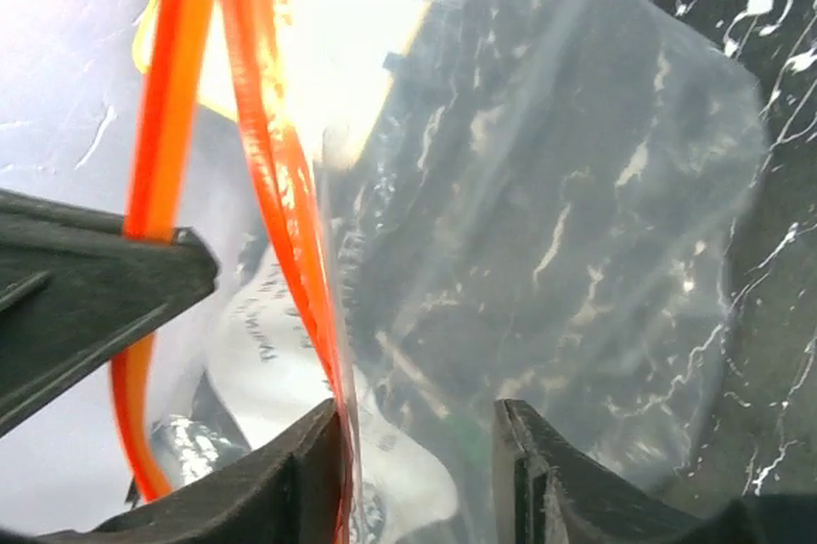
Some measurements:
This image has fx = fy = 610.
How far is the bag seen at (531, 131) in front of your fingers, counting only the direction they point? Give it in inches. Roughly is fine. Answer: about 12 in
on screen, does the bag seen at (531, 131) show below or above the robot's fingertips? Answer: above
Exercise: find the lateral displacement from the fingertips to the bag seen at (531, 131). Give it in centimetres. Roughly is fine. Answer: right by 7 cm
